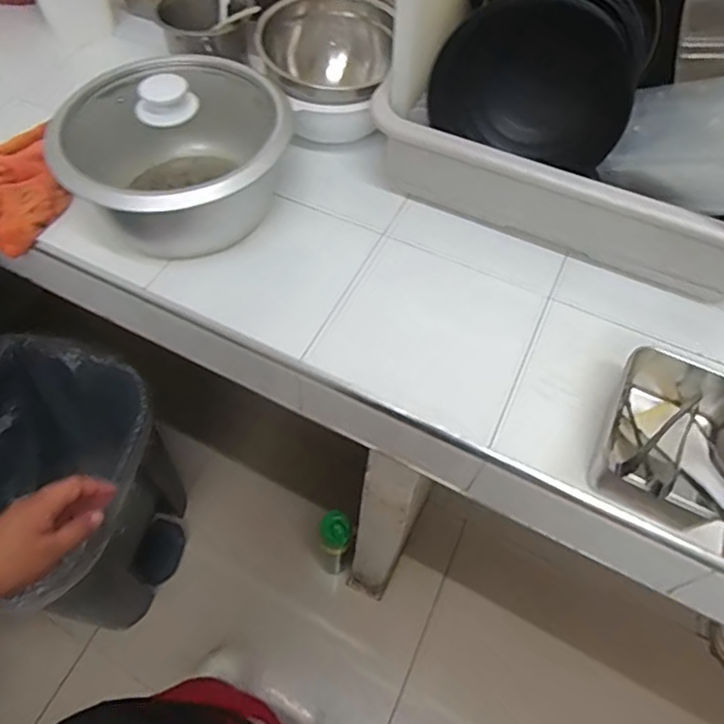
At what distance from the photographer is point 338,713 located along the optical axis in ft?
3.99

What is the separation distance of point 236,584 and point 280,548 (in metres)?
0.12

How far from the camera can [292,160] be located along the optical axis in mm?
756

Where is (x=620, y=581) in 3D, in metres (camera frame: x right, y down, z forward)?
(0.521, 0.440, 1.286)

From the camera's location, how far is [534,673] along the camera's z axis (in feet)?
4.00

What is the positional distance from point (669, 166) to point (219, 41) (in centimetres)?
53.6

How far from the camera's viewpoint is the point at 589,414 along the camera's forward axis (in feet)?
1.94

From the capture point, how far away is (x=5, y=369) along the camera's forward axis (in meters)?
0.94

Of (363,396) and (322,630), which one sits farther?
(322,630)

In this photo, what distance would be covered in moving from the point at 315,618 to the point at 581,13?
4.014ft

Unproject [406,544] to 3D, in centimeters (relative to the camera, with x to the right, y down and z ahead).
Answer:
(9.4, 40.2, 136.2)

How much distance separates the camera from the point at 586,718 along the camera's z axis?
1.18m

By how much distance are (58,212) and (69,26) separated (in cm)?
41.3

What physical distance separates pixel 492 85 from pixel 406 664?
3.620 ft

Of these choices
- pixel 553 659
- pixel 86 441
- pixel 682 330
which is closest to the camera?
pixel 682 330

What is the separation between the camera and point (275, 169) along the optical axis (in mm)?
756

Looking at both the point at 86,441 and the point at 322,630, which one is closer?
the point at 86,441

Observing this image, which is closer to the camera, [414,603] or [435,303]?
[435,303]

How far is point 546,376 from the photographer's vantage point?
61.8 centimetres

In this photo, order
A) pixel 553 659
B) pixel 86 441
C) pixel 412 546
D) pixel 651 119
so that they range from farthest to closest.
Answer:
pixel 412 546
pixel 553 659
pixel 86 441
pixel 651 119

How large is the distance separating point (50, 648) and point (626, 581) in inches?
46.15

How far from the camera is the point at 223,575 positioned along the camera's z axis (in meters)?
1.37

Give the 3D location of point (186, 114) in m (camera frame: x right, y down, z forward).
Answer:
(-0.184, -0.261, 0.589)
